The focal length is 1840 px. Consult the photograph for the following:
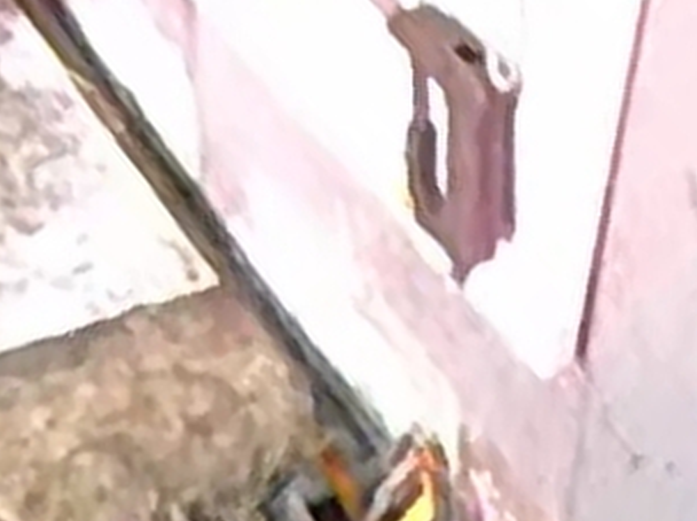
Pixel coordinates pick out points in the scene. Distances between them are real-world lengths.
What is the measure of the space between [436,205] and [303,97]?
0.430 m

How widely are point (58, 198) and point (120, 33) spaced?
0.531ft

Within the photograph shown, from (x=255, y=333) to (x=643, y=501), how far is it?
50.2 cm

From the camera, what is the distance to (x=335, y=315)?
1598mm

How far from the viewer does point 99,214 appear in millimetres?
1680

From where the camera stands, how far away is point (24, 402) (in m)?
1.476

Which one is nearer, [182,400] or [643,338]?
[643,338]

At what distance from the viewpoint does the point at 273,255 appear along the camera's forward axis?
1629 mm

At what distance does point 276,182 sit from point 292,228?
0.139 ft

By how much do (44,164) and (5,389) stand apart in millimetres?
305

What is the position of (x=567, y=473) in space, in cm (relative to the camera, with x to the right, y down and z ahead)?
(14.7, 14.3, 123.8)

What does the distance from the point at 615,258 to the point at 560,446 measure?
20.5 cm

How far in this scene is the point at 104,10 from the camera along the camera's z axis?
1.693m

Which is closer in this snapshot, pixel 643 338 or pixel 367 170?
pixel 643 338

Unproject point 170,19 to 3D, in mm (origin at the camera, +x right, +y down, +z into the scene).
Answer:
(-159, -216, 1653)

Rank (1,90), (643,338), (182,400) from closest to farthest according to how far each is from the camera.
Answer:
1. (643,338)
2. (182,400)
3. (1,90)

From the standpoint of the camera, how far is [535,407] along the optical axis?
1.282 m

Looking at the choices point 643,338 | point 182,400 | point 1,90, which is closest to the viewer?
point 643,338

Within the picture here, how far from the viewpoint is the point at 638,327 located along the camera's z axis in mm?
1108

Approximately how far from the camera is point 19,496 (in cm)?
139.8

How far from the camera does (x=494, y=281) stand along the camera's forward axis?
1162mm

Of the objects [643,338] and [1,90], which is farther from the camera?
[1,90]

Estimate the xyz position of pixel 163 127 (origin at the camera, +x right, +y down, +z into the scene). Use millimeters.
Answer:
(-173, -125, 1733)
